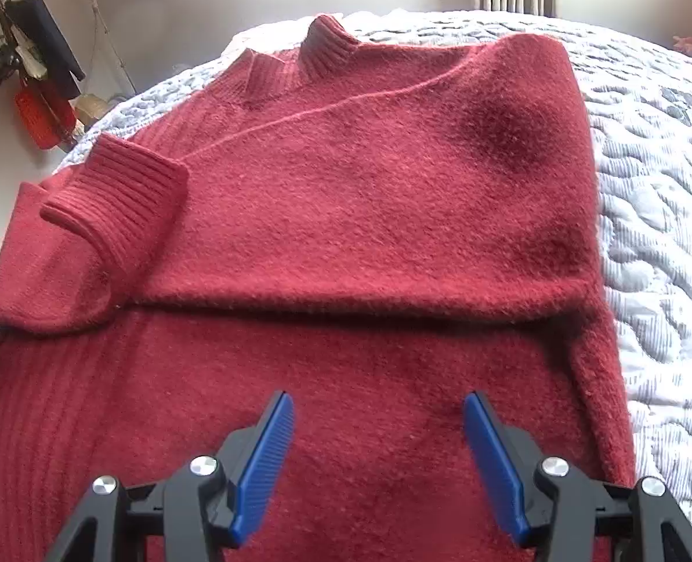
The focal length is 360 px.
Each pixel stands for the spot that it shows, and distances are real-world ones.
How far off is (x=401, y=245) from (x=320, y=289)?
0.130ft

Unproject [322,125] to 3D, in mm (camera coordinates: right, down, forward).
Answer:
(-16, -99, 211)

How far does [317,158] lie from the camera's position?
199 millimetres

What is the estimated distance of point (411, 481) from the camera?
0.107m

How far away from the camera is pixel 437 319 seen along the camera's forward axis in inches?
5.34

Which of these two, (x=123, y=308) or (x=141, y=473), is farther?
(x=123, y=308)

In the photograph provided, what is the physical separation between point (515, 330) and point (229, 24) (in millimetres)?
2227

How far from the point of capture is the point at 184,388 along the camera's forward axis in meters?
0.151

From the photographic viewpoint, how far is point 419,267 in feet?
0.473

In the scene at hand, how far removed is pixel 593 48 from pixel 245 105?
0.939 feet

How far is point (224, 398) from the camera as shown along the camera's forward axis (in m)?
0.143

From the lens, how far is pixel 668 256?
0.116m

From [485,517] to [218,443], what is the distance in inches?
4.26

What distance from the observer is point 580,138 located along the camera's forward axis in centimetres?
13.2

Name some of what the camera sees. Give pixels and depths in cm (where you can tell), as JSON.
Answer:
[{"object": "coat stand", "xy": [6, 20]}, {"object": "dark red knit sweater", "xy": [364, 208], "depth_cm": 16.9}]

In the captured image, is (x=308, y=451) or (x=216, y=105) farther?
(x=216, y=105)

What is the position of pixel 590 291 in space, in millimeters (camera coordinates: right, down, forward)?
(91, 2, 112)
